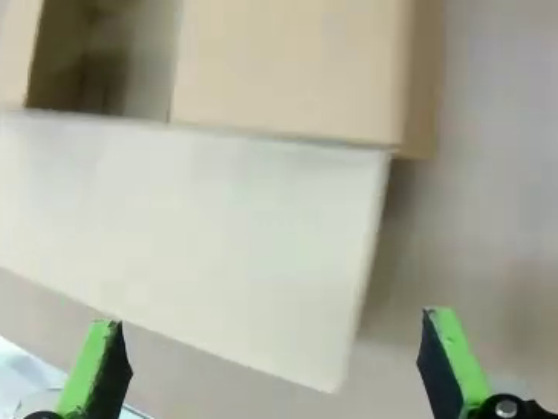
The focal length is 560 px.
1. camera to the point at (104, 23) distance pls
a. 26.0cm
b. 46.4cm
b
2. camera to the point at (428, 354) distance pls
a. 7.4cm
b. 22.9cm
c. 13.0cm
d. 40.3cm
c
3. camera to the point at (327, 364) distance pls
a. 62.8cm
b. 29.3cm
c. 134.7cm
b
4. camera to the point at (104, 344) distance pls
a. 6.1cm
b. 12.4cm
b
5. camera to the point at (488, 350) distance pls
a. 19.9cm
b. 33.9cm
b
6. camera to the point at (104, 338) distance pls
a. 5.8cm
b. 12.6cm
b
